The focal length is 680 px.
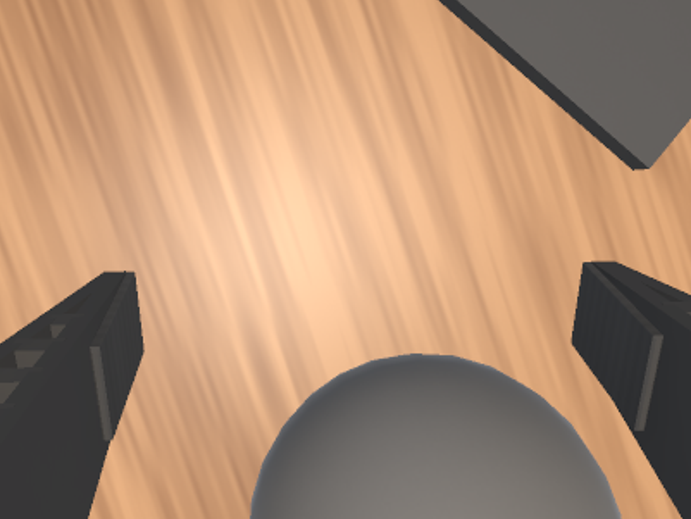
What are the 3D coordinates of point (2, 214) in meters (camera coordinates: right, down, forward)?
(-0.076, -0.010, 0.146)

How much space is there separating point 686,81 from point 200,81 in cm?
10.9

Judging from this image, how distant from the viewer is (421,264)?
0.528 feet

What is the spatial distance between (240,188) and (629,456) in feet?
0.37

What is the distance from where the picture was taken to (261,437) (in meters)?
0.16

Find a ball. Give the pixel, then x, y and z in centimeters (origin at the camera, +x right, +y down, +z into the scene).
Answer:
(435, 512), at (1.3, 3.6, 10.2)

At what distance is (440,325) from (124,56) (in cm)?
9.4

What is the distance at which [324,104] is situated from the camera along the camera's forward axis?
155 millimetres

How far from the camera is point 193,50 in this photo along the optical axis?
0.490 ft

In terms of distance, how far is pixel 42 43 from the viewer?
0.14 m

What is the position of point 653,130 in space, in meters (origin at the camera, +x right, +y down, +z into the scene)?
(0.069, -0.029, 0.159)

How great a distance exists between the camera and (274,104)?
15.3 cm

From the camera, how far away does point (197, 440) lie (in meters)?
0.16

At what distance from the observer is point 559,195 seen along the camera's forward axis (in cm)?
16.4
